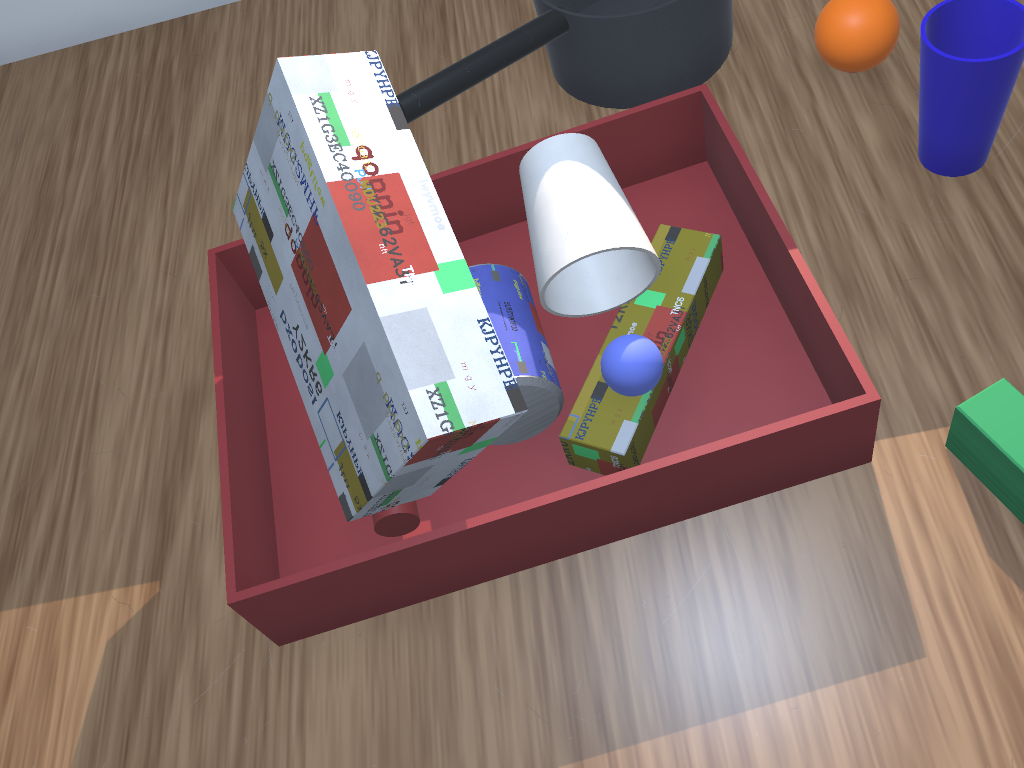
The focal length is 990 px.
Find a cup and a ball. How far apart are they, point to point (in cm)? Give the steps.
Cup: pixel (582, 227), depth ≈ 62.7 cm
Ball: pixel (631, 365), depth ≈ 61.3 cm
Gap in the image plane ≈ 9.2 cm
Depth gap = 62.7 - 61.3 = 1.4 cm
Total distance = sqrt(gap in the image plane^2 + depth gap^2) = sqrt(9.2^2 + 1.4^2) = 9.3 cm
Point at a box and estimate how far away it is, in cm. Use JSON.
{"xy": [673, 325], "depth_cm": 66.8}
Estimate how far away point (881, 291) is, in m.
0.696
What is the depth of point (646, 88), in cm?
83.5
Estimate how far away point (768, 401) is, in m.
0.664
